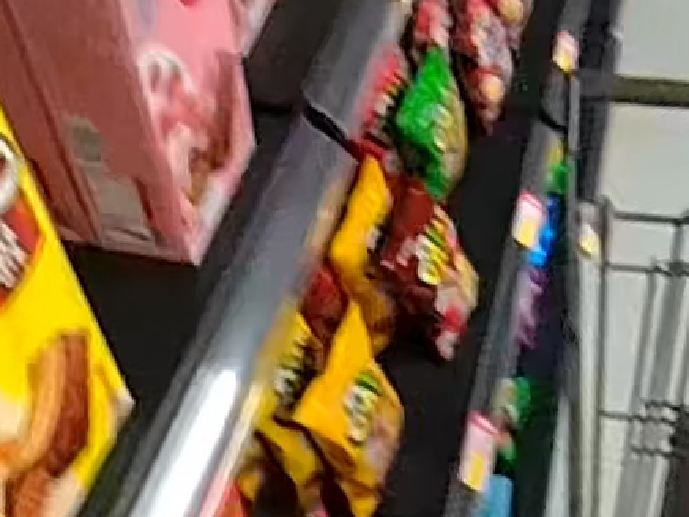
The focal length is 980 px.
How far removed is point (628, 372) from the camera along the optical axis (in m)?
0.86

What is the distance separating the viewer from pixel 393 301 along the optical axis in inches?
47.47

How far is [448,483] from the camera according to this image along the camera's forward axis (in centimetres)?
114.6

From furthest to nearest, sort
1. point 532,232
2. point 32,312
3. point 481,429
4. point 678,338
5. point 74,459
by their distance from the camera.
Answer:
1. point 532,232
2. point 481,429
3. point 678,338
4. point 74,459
5. point 32,312

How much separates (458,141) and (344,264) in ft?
0.93

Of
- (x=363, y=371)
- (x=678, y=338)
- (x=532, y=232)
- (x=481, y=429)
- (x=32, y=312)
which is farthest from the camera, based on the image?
(x=532, y=232)

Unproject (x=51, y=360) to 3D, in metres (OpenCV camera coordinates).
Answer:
(-0.126, 0.043, 0.432)

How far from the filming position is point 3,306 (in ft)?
1.28

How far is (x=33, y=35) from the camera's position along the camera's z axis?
46.5 centimetres

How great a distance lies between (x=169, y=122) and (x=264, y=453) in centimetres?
66.8

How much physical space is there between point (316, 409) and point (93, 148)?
521 mm

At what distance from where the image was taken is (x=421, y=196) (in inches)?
45.48

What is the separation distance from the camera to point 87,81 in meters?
0.48

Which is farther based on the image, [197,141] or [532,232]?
[532,232]

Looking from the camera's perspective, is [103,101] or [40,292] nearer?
[40,292]

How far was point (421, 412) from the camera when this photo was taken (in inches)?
48.90

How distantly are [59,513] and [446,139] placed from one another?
88.5 cm

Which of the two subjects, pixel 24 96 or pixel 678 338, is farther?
pixel 678 338

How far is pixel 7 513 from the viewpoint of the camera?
428 millimetres

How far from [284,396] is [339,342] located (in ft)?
0.26

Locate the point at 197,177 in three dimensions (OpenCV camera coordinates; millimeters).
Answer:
(-82, -46, 555)

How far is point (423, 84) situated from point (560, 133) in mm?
318

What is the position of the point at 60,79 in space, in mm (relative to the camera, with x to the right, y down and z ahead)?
(-138, -88, 484)
